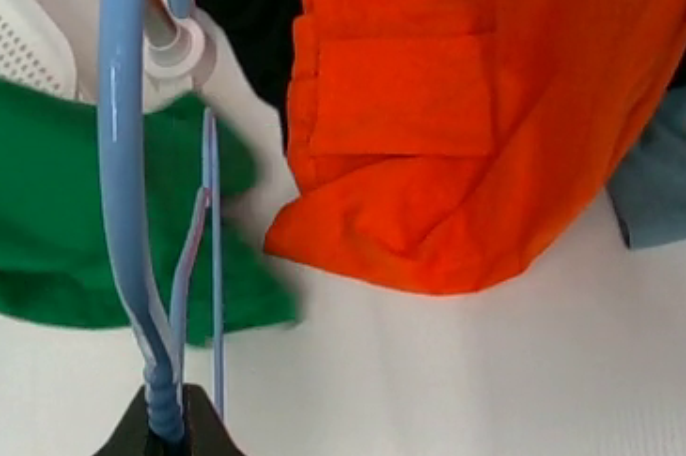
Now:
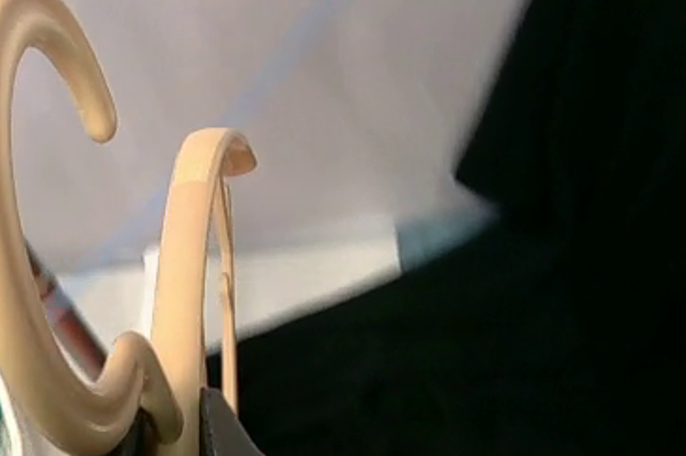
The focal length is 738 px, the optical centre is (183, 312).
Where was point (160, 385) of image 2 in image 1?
moved
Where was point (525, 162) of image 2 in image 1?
out of view
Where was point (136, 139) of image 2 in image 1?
out of view
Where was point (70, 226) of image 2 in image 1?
out of view
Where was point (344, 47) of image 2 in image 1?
out of view
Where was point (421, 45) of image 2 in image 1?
out of view
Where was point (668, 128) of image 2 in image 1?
out of view
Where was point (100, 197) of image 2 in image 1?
out of view
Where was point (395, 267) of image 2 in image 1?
out of view
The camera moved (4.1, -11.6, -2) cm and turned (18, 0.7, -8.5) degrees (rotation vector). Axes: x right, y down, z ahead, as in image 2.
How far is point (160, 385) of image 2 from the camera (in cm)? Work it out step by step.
Match in image 1: it moved, so can't triangulate
Depth ≈ 11.6 cm
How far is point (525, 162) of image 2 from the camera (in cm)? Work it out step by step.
Match in image 1: out of view, so can't triangulate
Depth ≈ 53.1 cm
